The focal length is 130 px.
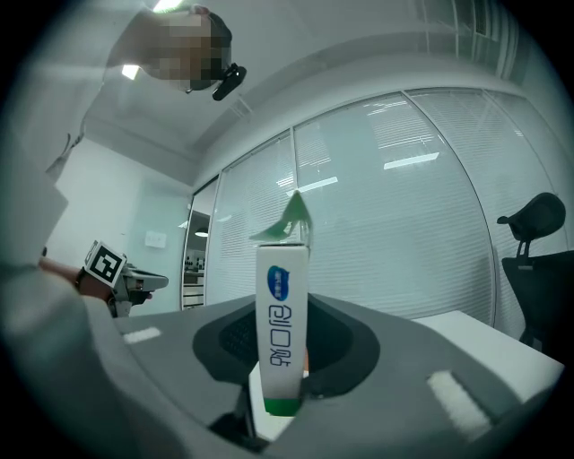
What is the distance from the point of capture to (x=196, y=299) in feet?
6.829

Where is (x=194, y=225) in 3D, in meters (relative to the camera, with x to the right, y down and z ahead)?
(-2.471, -0.031, 3.142)

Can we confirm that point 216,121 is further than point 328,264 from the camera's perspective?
Yes

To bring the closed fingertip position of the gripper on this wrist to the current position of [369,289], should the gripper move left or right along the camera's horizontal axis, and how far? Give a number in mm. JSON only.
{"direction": "right", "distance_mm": 398}

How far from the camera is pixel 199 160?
7.399 ft

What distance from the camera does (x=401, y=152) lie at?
60.0cm

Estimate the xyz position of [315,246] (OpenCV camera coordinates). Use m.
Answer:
(0.154, 0.111, 0.758)

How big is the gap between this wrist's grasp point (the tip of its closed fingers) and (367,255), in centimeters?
64.5

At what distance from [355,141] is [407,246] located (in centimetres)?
72.7

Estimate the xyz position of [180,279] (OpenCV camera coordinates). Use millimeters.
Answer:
(-1646, 807, 1676)

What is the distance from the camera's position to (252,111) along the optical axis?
146.3 cm

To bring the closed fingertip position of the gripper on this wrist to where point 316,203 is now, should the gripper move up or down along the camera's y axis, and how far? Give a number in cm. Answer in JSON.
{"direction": "up", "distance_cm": 19.3}

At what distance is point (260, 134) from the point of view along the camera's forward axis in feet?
4.403

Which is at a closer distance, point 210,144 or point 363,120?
point 363,120

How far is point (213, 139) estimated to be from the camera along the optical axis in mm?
2051

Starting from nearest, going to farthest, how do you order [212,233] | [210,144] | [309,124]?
[309,124] < [212,233] < [210,144]

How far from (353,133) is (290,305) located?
1103 mm

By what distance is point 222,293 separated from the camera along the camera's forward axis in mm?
1064

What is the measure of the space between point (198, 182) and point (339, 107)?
2.209 metres

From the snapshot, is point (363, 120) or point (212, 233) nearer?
point (363, 120)

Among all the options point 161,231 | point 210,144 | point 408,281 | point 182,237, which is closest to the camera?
point 408,281

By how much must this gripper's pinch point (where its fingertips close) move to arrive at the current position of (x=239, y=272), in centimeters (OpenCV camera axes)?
(-37.7, 31.6, 90.6)

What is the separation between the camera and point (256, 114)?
5.118ft

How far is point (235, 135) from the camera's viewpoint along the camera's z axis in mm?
1693

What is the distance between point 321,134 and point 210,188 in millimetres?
1731

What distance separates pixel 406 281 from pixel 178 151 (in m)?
3.394

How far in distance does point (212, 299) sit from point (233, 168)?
4.824 feet
